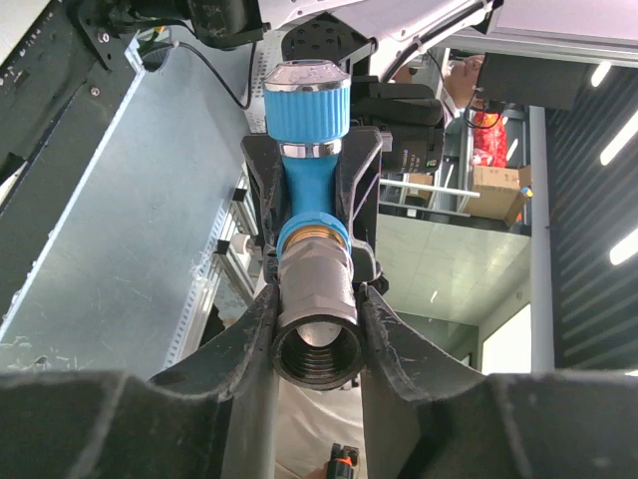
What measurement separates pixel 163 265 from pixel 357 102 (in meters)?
0.430

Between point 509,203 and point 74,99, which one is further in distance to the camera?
point 509,203

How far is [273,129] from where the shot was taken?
0.186 m

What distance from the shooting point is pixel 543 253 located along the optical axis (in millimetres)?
4120

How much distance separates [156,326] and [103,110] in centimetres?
33.3

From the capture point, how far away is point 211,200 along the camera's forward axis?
2.583 feet

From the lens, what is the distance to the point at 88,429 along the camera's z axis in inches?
1.30

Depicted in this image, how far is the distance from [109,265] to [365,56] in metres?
0.378

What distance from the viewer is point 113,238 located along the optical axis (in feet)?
1.677

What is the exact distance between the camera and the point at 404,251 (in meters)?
4.825

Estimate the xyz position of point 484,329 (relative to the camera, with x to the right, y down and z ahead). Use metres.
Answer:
(1.969, 1.069, 5.028)

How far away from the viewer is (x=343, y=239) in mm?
150

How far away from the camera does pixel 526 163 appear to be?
14.639 ft

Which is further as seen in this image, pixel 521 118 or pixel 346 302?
pixel 521 118

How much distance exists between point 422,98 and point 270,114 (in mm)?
192

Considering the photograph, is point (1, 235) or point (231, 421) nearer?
point (231, 421)

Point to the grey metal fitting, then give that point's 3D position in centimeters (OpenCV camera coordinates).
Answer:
(318, 293), at (0.0, 1.5, 12.2)

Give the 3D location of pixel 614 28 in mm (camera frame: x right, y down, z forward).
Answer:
(504, -359, 715)
